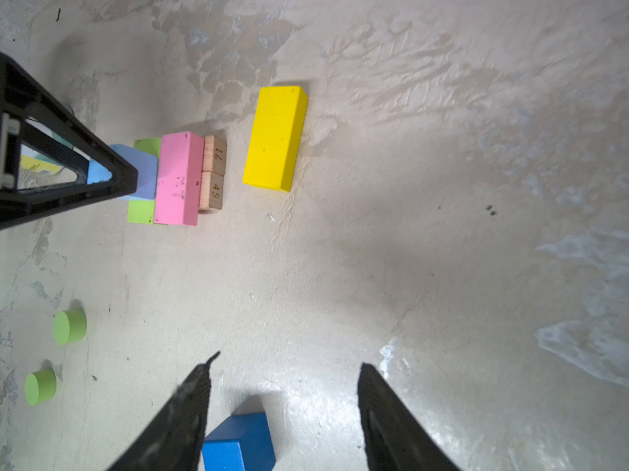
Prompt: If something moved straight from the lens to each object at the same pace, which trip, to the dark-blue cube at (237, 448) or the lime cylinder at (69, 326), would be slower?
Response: the lime cylinder

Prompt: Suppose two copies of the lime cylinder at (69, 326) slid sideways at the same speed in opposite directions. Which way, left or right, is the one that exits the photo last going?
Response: right

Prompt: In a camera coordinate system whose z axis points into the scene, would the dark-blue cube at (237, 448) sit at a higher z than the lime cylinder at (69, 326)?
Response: no

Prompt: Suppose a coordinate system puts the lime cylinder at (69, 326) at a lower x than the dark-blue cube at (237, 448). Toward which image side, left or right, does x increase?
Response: right

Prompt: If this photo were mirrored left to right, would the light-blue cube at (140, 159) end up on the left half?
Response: no

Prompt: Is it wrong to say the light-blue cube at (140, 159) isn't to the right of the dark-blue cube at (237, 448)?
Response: no

